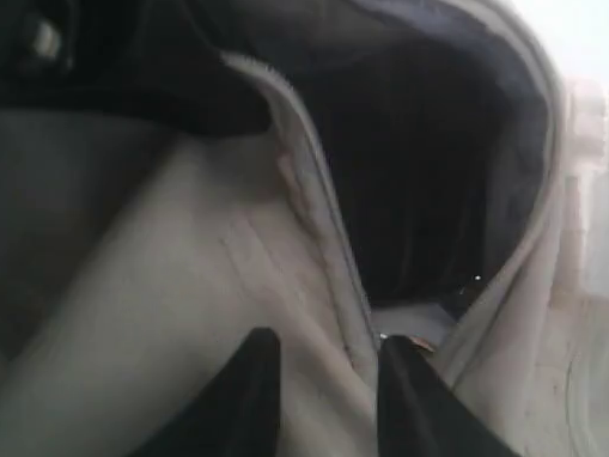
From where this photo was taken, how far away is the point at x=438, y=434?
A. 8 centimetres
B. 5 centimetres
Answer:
A.
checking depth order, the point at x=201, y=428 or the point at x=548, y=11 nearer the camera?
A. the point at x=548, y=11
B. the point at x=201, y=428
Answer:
B.
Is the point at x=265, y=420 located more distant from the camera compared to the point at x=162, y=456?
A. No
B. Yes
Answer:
B.
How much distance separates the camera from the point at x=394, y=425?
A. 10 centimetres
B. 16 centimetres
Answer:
A.
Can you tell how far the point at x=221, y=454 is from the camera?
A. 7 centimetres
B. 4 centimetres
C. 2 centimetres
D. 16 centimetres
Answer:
A.
